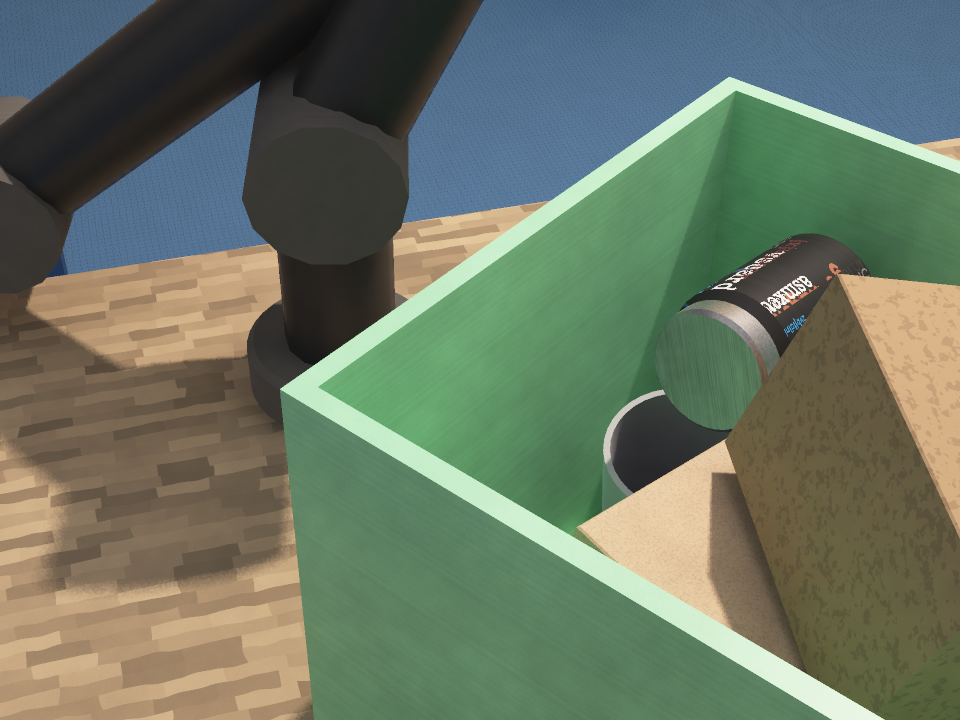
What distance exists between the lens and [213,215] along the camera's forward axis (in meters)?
2.11

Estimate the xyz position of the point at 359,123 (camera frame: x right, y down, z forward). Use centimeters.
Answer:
(-5.9, -11.6, 69.4)

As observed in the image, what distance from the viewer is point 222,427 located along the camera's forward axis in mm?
810

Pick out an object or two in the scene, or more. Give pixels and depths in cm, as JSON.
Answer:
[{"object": "jar", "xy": [745, 327], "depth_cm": 57.7}]

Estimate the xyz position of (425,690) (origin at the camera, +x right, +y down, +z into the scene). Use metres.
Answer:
(-0.021, 0.126, 0.542)

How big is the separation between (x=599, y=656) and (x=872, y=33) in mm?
2341

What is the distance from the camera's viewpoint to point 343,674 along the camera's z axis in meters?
0.58

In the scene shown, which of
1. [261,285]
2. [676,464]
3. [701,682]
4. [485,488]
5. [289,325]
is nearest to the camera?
[701,682]

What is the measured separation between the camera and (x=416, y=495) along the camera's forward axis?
477 mm

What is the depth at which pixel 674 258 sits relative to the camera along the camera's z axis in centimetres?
69.6

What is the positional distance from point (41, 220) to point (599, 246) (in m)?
0.35

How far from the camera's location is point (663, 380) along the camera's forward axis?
2.004ft

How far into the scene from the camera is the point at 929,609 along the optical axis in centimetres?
42.8

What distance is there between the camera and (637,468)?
2.264 ft

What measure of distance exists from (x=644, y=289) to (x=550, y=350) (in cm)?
7.6

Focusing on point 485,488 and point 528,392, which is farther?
point 528,392

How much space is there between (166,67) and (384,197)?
0.13m

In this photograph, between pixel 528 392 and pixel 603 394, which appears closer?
pixel 528 392
